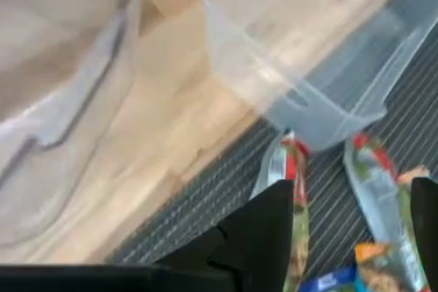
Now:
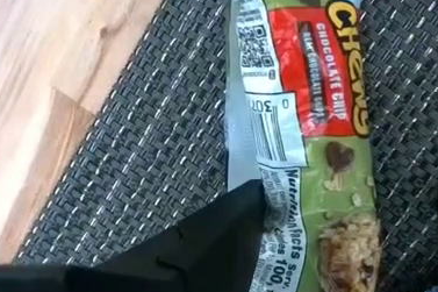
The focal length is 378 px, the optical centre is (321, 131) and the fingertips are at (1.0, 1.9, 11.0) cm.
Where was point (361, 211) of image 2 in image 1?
[306, 228]
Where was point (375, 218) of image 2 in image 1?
[310, 233]
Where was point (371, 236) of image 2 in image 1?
[305, 244]
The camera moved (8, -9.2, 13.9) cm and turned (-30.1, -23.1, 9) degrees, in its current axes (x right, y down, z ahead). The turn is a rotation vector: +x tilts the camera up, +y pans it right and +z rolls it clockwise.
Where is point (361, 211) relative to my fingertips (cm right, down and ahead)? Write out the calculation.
Same point in image 1: (306, 228)
Lens distortion: small
With the camera's turn undone = (306, 228) rotated by (30.1, 23.1, -9) degrees = (469, 10)
Shift in y = 10 - 211 = -201 px
Pixels from centre = 10 - 131 = -121 px
Depth = (focal length × move down - pixels from centre × move ahead) / shift = (378 × (-9.2) - (-121) × 13.9) / (-201) = (-3477.6 - (-1681.9)) / (-201) = -1795.7 / (-201) = 8.9 cm
Right of the camera = (x - centre x) × depth / focal length = (361 - 321) × 8.9 / 378 = 0.9 cm
Down from the camera = (y - centre y) × depth / focal length = (211 - 131) × 8.9 / 378 = 1.9 cm
From the fingertips = (right, down, depth) - fingertips = (0.9, 1.9, 8.9) - (1.0, 1.9, 11.0) = (-0.1, 0.0, -2.1) cm
Between the fingers? yes
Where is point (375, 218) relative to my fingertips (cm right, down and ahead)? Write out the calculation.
Same point in image 1: (310, 233)
Lens distortion: small
With the camera's turn undone = (310, 233) rotated by (30.1, 23.1, -9) degrees = (474, 15)
Shift in y = 15 - 218 = -203 px
Pixels from centre = 15 - 131 = -116 px
Depth = (focal length × move down - pixels from centre × move ahead) / shift = (378 × (-9.2) - (-116) × 13.9) / (-203) = (-3477.6 - (-1612.4)) / (-203) = -1865.2 / (-203) = 9.2 cm
Right of the camera = (x - centre x) × depth / focal length = (375 - 321) × 9.2 / 378 = 1.3 cm
Down from the camera = (y - centre y) × depth / focal length = (218 - 131) × 9.2 / 378 = 2.1 cm
From the fingertips = (right, down, depth) - fingertips = (1.3, 2.1, 9.2) - (1.0, 1.9, 11.0) = (0.3, 0.2, -1.8) cm
Between the fingers? yes
